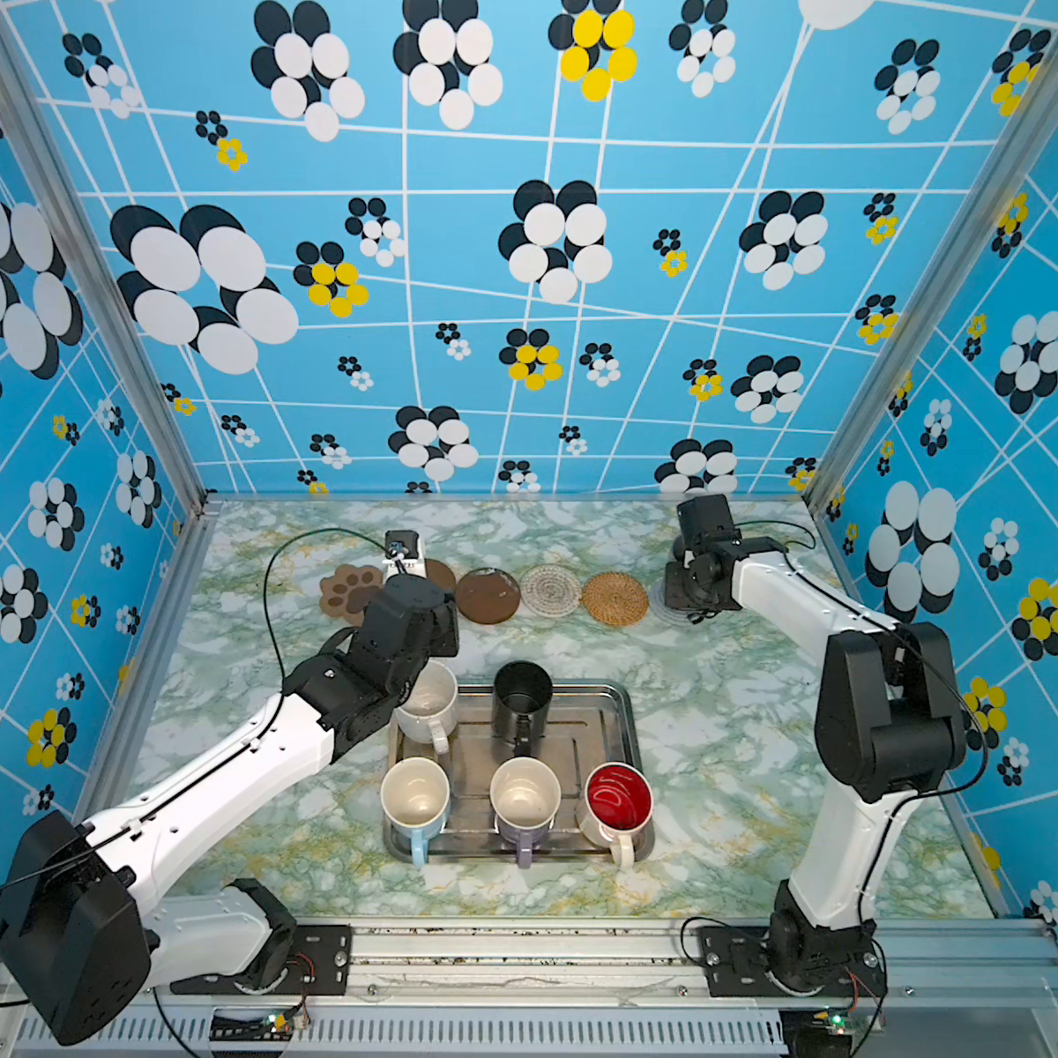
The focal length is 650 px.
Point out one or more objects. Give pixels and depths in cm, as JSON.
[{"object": "white ceramic mug", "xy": [434, 702], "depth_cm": 95.0}, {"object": "white mug blue handle", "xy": [415, 793], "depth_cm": 86.1}, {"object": "multicolour woven round coaster", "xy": [548, 592], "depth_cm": 108.5}, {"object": "rusty brown round coaster", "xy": [488, 594], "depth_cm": 108.9}, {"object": "dark brown round wooden coaster", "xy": [439, 575], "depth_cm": 111.2}, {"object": "tan rattan round coaster", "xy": [614, 599], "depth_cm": 108.0}]
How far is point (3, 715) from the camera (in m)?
0.770
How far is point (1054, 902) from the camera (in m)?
0.768
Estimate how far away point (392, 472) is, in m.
1.225
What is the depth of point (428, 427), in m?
1.157
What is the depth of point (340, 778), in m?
0.895
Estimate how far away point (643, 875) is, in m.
0.816
